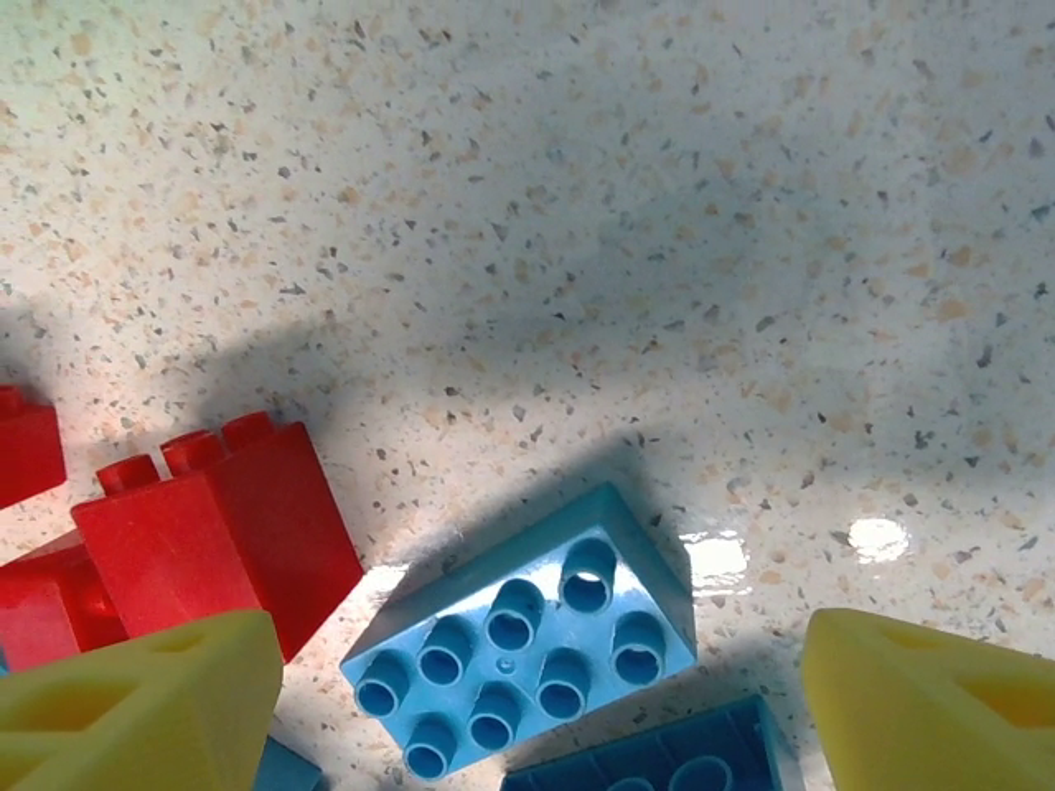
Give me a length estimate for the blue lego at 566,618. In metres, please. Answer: 0.065
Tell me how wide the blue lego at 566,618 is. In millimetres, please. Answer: 34
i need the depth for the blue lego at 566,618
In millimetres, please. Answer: 116
